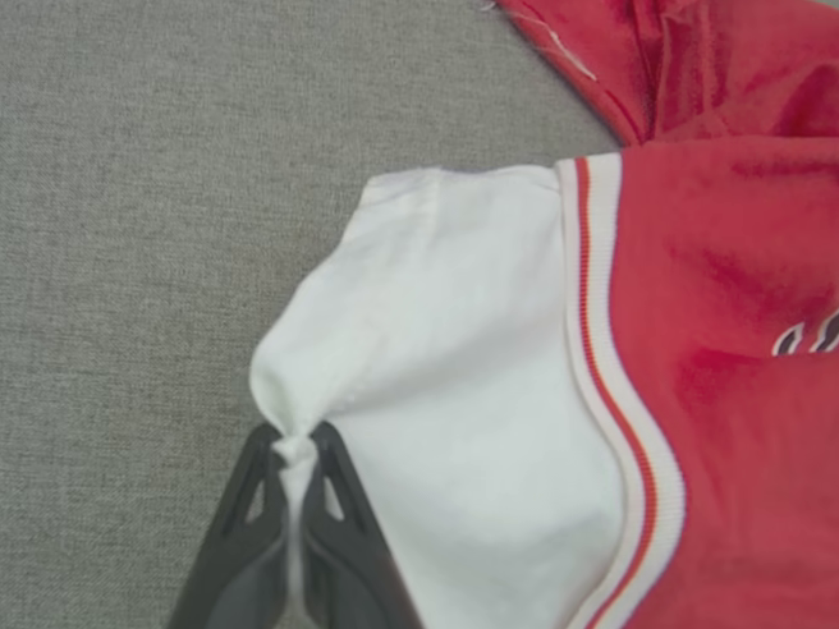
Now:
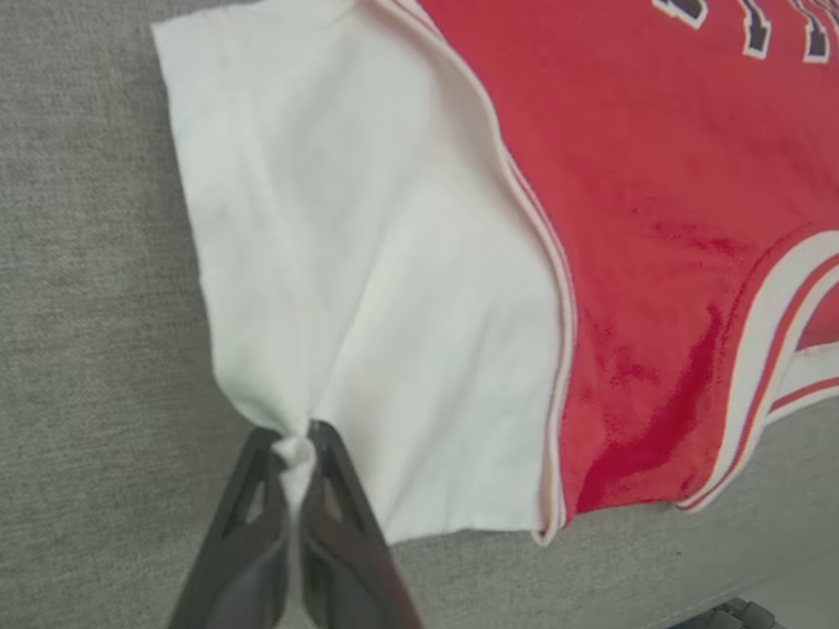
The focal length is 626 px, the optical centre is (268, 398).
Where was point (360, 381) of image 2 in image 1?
out of view
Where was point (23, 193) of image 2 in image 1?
hidden
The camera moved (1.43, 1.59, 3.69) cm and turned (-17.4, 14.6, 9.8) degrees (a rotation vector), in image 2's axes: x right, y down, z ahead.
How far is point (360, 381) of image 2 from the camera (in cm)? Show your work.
In image 1: out of view, so can't triangulate
Depth by eye ≈ 14.2 cm
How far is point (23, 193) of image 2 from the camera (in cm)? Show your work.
In image 1: hidden, so can't triangulate
Depth by eye ≈ 13.3 cm
